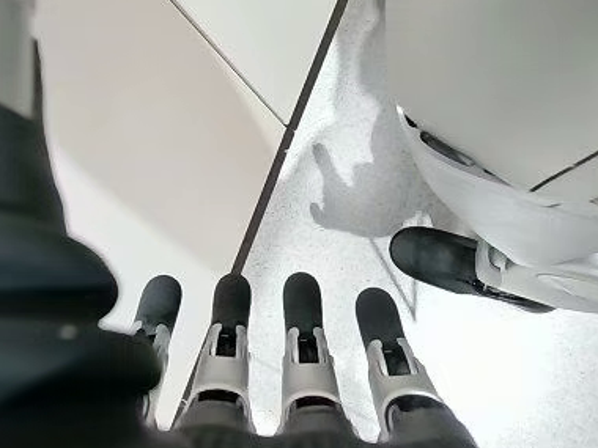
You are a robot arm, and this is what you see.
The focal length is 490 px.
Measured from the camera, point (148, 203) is 40.2 cm away.
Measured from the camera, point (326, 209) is 68.6 cm away.
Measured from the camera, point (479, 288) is 62.0 cm away.
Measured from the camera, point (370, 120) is 69.1 cm away.
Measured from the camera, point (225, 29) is 41.7 cm away.
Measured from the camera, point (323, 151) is 69.4 cm away.
